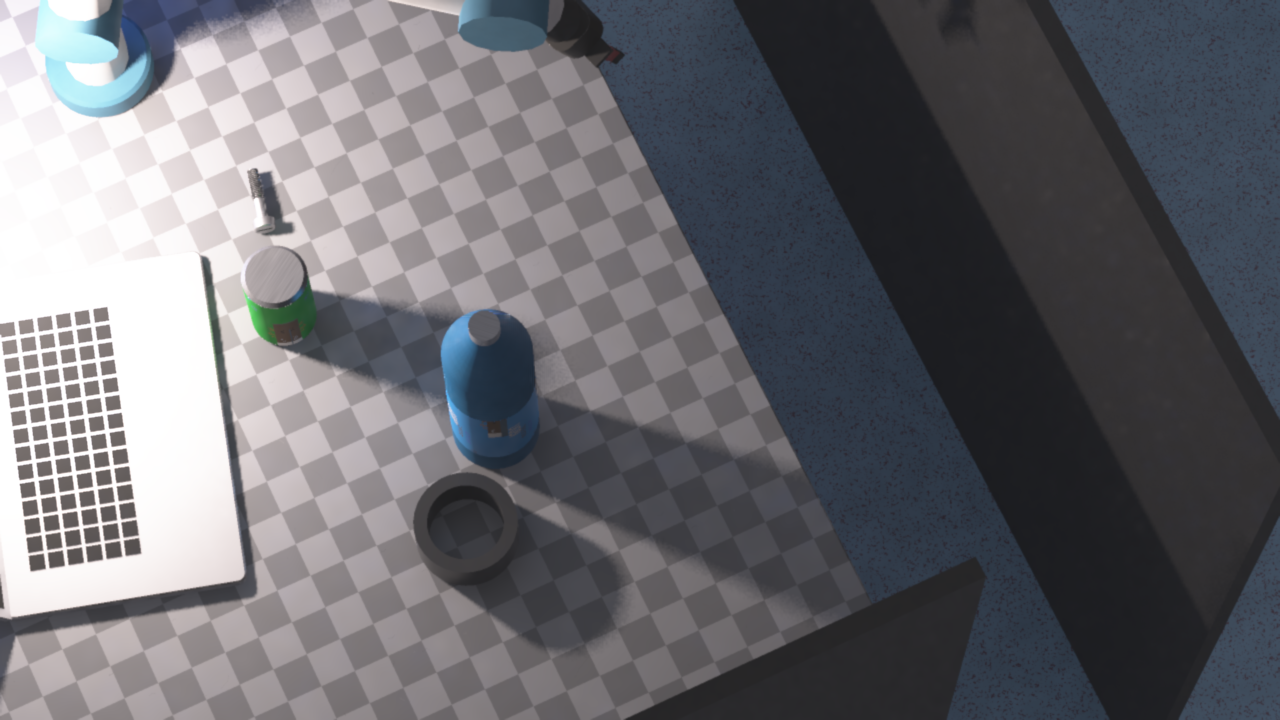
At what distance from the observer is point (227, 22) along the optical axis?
4.324 metres

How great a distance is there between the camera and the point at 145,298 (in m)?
4.215

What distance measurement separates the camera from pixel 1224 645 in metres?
4.941

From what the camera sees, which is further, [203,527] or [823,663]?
[203,527]

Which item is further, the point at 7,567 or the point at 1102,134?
the point at 7,567

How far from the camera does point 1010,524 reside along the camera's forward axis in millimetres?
4973

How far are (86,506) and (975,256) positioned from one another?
3.393ft

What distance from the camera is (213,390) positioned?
4.183 m

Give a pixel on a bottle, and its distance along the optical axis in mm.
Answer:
[491,388], 3941 mm

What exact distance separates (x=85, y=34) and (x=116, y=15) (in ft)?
0.152

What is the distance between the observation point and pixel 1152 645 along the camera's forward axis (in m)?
4.539

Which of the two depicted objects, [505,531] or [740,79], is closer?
[505,531]

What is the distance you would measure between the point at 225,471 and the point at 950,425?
117.8 cm

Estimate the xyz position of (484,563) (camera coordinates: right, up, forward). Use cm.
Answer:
(-15.3, -20.0, 408.7)

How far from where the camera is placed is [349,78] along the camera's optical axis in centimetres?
430.4

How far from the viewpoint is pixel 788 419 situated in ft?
16.513

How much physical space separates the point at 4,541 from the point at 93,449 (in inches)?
5.01

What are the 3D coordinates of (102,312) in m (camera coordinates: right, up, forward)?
(-0.543, 0.048, 4.209)
